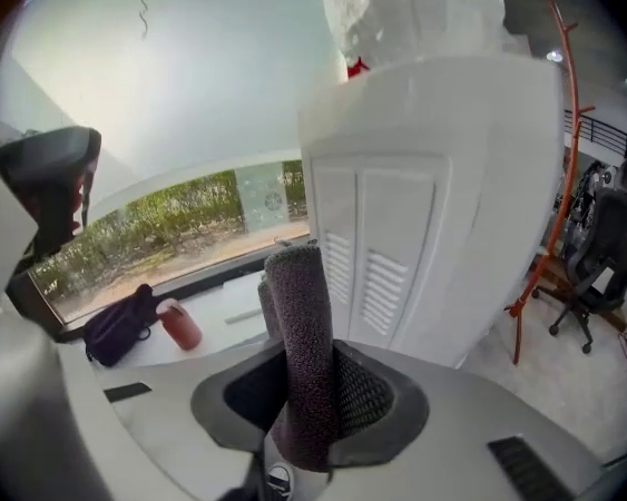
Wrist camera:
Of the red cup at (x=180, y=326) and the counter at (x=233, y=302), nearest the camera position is the red cup.
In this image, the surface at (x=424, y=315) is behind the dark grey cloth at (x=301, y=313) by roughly 0.065 m.
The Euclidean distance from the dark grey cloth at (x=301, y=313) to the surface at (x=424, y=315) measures 0.147 m.
